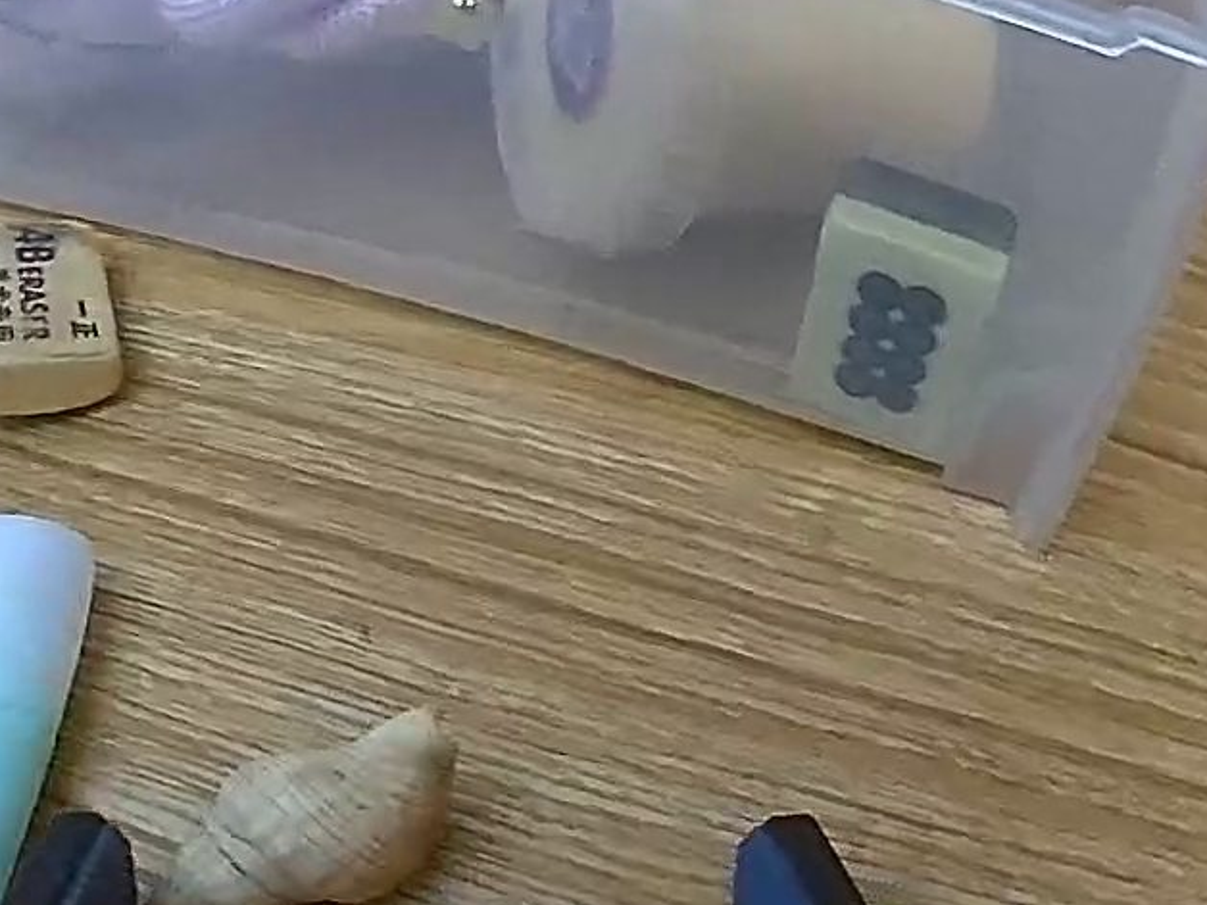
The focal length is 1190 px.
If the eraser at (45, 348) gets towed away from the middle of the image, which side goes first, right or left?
left

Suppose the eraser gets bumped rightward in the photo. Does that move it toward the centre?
yes

